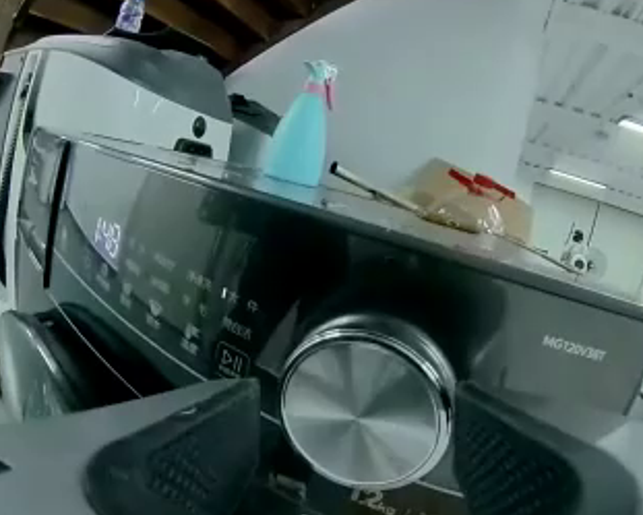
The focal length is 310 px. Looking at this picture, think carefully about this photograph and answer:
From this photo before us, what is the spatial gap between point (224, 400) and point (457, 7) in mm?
2006

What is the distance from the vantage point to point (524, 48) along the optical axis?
140.7cm

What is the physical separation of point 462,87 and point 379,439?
1794mm

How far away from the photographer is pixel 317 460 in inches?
4.28

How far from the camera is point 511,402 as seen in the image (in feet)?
0.219

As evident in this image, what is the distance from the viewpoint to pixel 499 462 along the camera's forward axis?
2.45 inches

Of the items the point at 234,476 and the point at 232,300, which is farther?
the point at 232,300

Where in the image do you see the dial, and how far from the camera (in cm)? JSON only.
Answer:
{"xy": [366, 404], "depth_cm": 10.0}

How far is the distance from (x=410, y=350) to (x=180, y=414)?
0.069 metres

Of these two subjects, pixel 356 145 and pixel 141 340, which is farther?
pixel 356 145

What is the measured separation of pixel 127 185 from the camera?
0.171 m

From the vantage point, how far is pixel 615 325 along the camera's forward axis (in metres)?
0.084

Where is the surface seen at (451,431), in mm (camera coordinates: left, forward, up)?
(-42, 92, -59)

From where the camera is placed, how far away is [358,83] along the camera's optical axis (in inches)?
62.24

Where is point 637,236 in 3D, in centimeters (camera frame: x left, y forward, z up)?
(-640.4, 450.4, 28.7)

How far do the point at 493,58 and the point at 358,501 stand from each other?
1.917 m

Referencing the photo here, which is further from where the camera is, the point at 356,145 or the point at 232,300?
the point at 356,145

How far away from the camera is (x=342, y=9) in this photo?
1.503 meters
